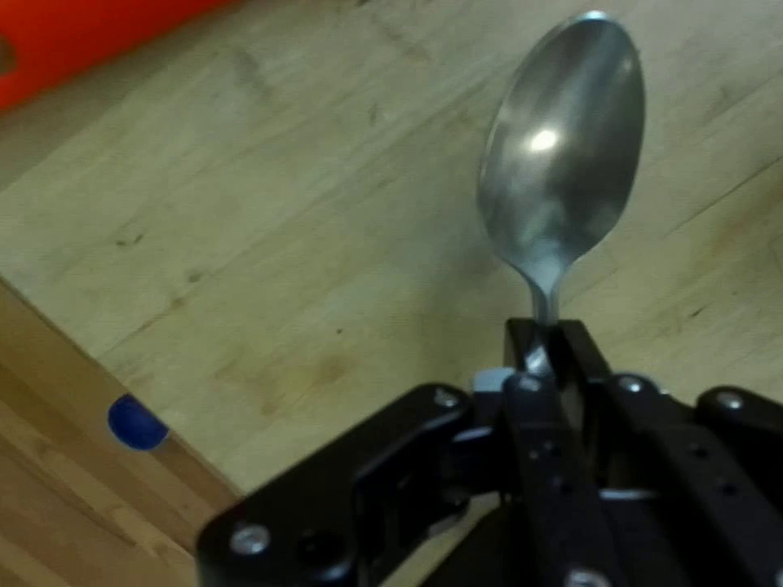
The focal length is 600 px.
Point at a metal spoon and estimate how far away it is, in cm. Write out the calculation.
Pixel: (563, 139)
Edge pixels: (491, 129), (631, 192)
Size in the image = √((631 − 491)² + (192 − 129)²) = 154 px
Actual size ≈ 4.2 cm
Distance = focal length × actual size ÷ size in the image = 600 × 4.2 ÷ 154 = 16.4 cm
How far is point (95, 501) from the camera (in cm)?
120.1
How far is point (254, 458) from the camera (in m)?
0.189
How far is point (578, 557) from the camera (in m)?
0.072
